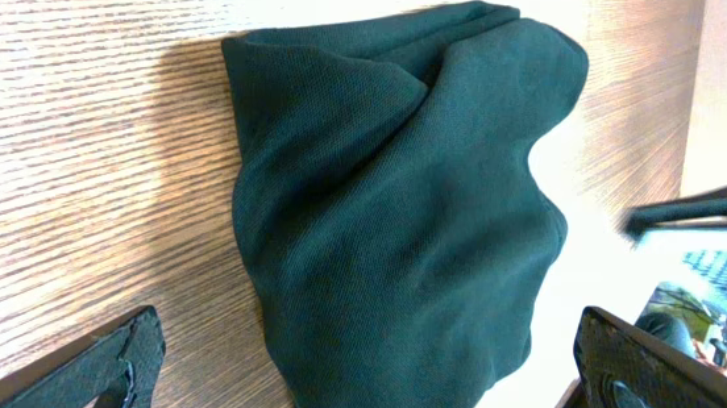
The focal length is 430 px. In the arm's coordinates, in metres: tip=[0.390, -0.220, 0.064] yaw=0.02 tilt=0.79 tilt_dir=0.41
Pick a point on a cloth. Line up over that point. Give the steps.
Cloth: at (354, 238)
Where the gripper would land: (216, 240)
Offset right in the image ≈ 0.036 m
Offset up in the image ≈ 0.001 m
Image right, in the arm's axes = (cos(yaw), sin(yaw)) = (cos(0.02), sin(0.02)) = (1.000, 0.020)
Image up, in the arm's axes = (-sin(yaw), cos(yaw)) = (-0.020, 1.000)
Move = offset right · image right + offset up · image up = 0.036 · (1.000, 0.020) + 0.001 · (-0.020, 1.000) = (0.036, 0.002) m
Target = tip + move = (0.390, -0.220) + (0.036, 0.002) = (0.426, -0.218) m
Distance to move = √(0.036² + 0.002²) = 0.036 m
Lined up already (within 0.02 m)? 0.036 ≥ 0.02, so no
